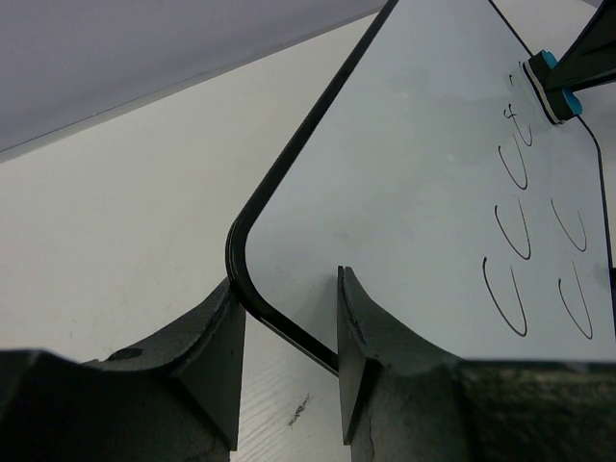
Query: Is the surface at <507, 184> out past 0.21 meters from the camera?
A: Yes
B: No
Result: A
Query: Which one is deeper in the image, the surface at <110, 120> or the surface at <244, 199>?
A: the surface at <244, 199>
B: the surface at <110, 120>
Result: B
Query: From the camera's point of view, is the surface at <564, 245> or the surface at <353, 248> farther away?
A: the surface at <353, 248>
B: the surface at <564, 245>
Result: B
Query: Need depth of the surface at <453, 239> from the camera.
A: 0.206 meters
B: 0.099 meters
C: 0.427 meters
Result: A
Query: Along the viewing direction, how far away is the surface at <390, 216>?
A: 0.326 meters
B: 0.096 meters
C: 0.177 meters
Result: C
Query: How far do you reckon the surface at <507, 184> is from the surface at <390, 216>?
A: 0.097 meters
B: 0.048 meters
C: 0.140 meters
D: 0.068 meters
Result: C
